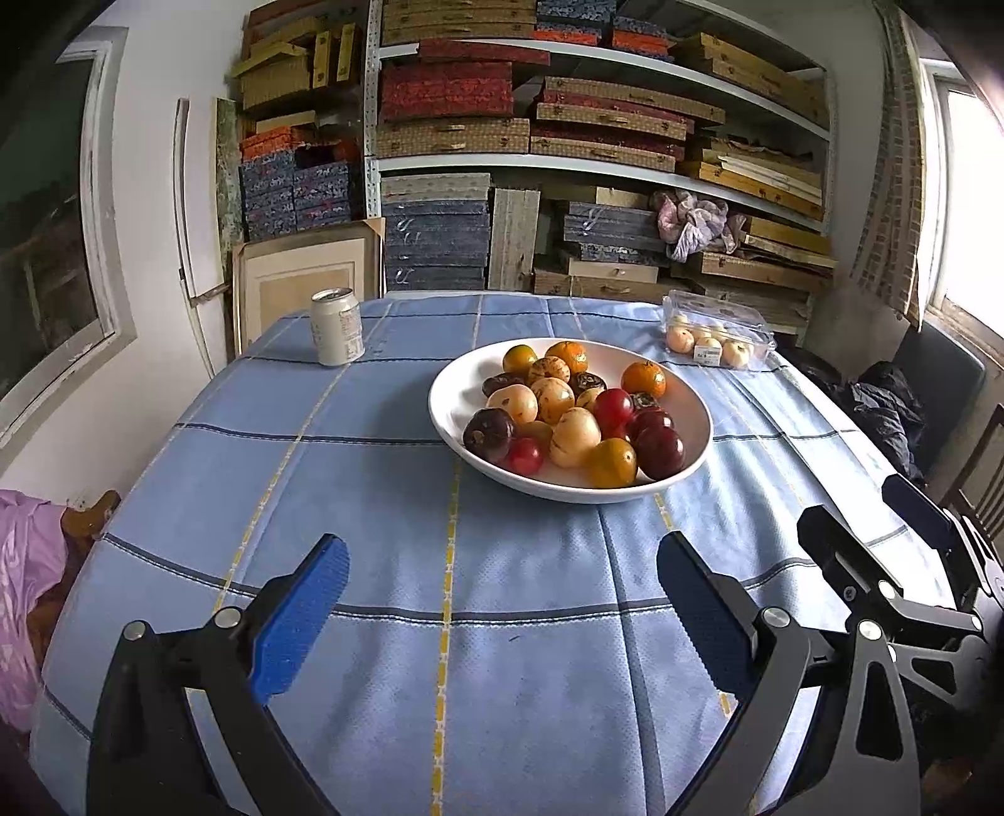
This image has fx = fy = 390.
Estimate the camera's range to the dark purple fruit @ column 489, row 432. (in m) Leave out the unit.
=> 0.266
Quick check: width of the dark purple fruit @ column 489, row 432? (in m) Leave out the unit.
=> 0.033
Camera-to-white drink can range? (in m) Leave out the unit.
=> 0.418
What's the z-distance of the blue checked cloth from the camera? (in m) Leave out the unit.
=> 0.163
